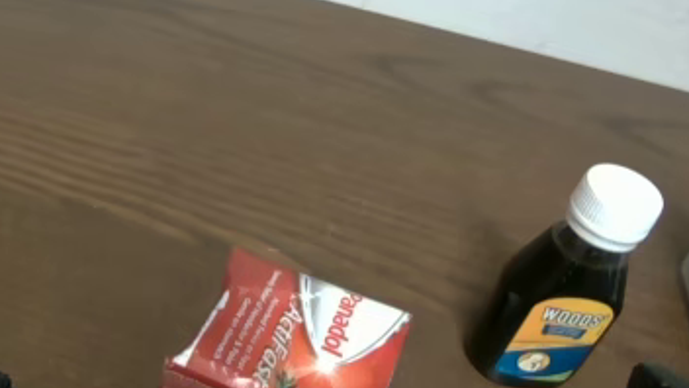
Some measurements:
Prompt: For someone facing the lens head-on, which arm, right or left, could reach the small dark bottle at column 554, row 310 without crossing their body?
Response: left

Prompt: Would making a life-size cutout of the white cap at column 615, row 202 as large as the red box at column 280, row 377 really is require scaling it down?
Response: no

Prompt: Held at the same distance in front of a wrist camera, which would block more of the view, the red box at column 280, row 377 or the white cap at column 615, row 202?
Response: the red box

